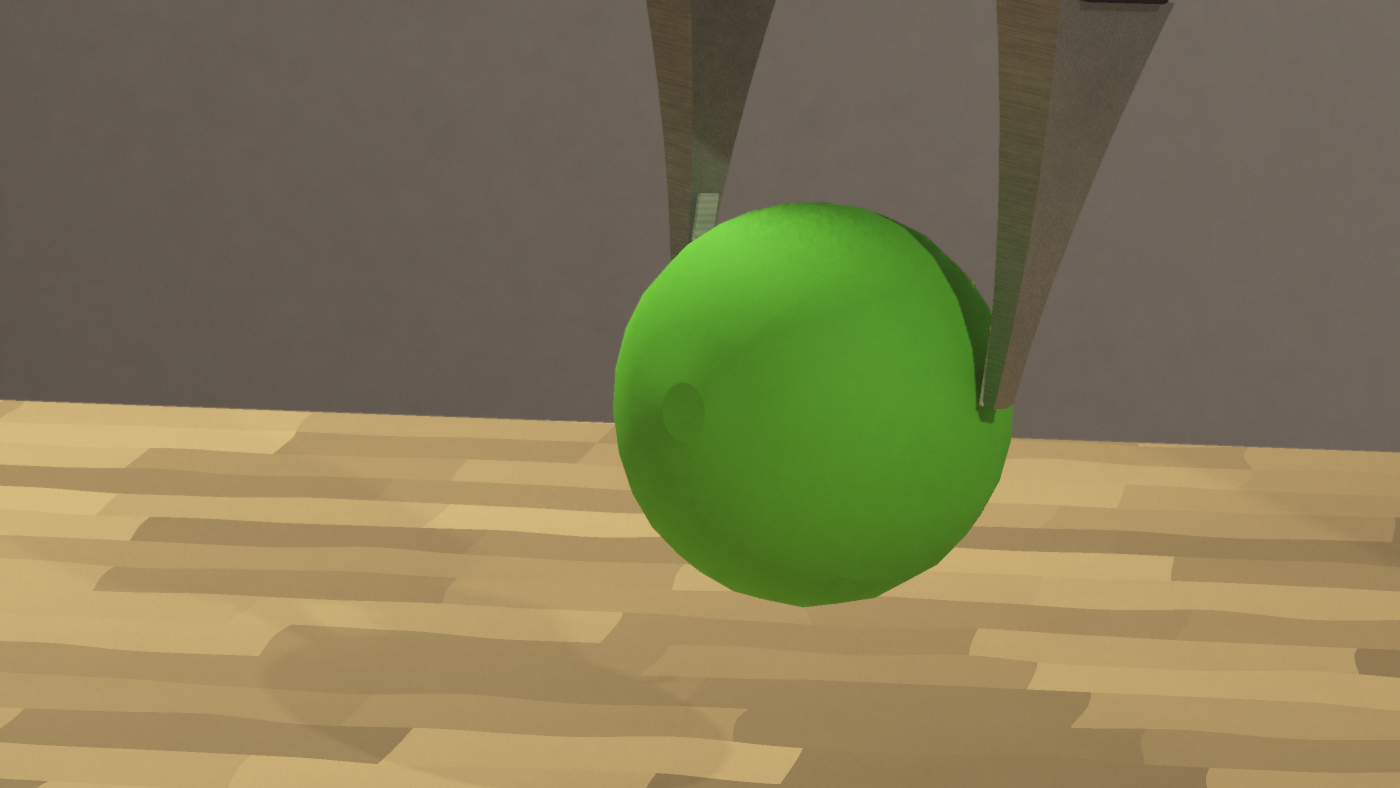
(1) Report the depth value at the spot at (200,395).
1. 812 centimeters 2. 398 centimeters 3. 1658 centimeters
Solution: 2
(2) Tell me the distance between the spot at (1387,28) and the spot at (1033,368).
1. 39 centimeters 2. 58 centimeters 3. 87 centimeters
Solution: 1
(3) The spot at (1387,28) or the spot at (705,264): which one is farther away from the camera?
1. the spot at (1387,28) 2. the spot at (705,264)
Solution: 1
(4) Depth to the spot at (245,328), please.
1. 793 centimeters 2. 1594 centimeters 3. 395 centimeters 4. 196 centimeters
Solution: 3
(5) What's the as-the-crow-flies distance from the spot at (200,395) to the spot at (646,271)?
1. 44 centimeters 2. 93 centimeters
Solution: 1
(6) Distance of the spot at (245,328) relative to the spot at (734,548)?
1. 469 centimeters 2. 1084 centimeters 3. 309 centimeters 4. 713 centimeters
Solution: 3
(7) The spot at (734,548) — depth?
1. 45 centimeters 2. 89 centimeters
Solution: 2
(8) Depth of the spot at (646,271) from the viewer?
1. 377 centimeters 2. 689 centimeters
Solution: 1
